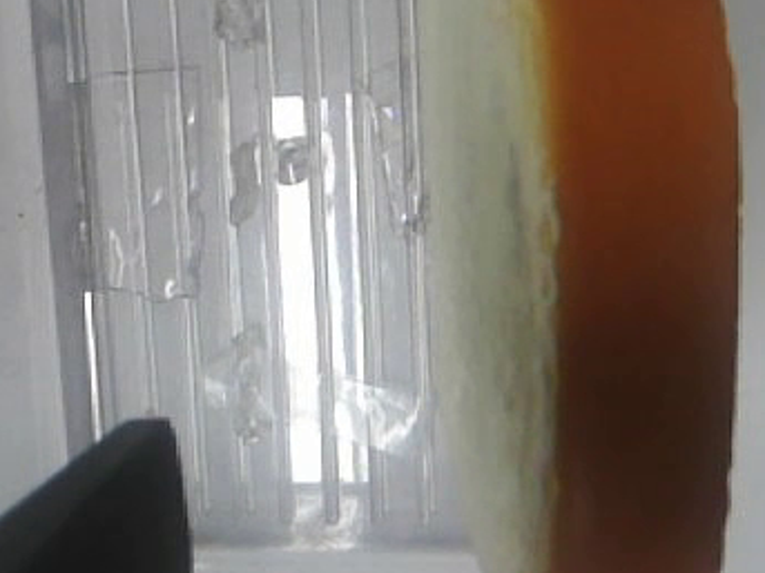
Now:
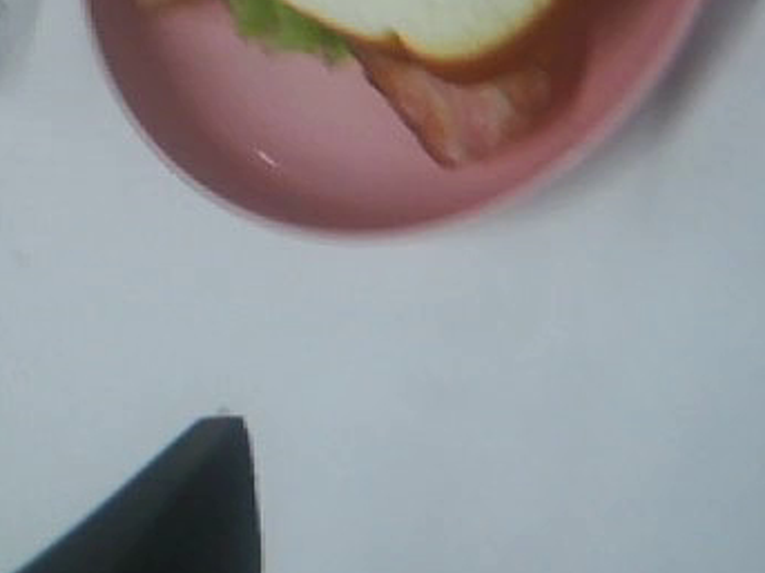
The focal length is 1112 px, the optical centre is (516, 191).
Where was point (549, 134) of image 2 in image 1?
out of view
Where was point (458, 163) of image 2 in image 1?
out of view
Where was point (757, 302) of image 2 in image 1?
hidden
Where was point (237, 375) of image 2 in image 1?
out of view
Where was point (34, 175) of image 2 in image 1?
out of view
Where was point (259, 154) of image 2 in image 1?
out of view
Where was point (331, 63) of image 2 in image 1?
out of view
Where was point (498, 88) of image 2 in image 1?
out of view
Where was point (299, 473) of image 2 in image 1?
out of view
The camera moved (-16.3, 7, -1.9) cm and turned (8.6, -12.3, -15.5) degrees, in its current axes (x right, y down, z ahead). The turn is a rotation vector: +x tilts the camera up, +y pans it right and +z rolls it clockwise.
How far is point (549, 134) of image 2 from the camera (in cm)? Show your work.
In image 1: out of view, so can't triangulate
Depth by eye ≈ 31.4 cm
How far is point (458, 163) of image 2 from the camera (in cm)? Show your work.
In image 1: out of view, so can't triangulate
Depth by eye ≈ 31.5 cm
